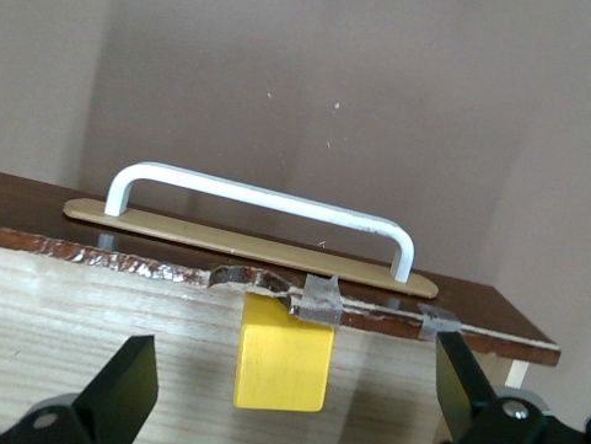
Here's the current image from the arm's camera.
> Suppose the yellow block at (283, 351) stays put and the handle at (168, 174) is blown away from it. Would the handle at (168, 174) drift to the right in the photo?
no
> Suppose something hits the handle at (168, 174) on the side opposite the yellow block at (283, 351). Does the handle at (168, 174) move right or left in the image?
right
